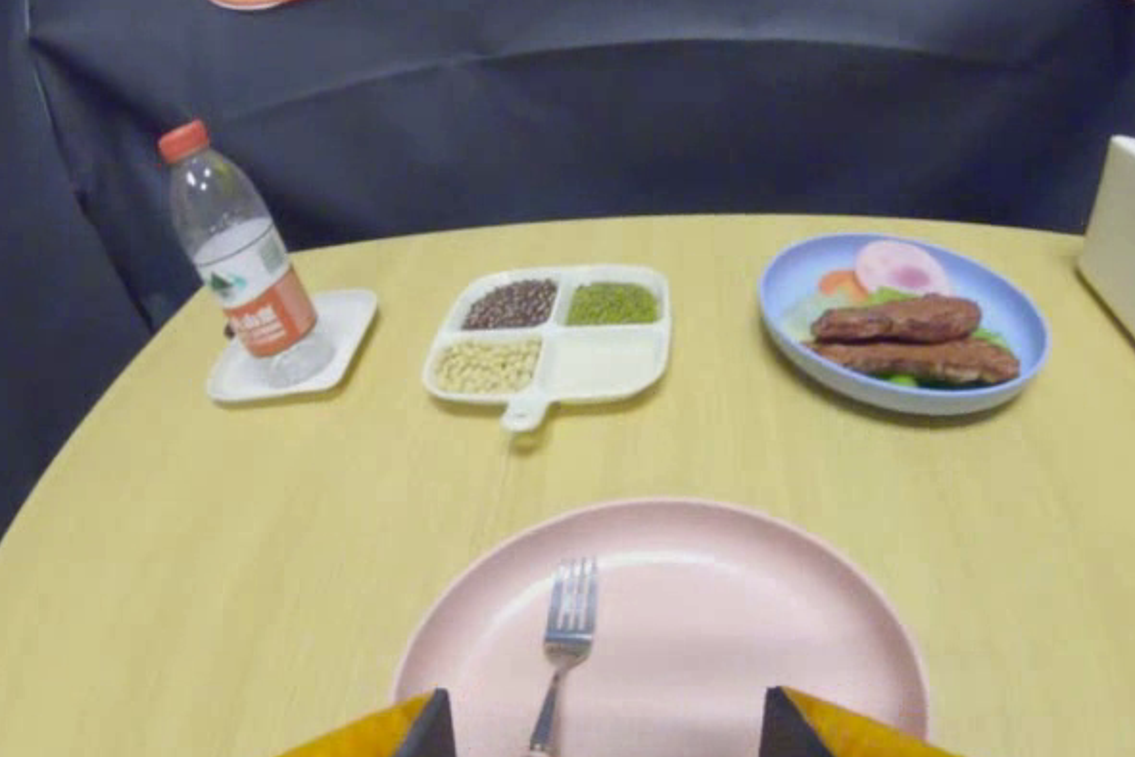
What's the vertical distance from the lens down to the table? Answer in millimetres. 253mm.
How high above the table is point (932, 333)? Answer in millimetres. 42mm.
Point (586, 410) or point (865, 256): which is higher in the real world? Point (865, 256).
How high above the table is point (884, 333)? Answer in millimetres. 37mm.
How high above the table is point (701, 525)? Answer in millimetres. 20mm.
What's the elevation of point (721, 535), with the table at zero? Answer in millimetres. 18mm.
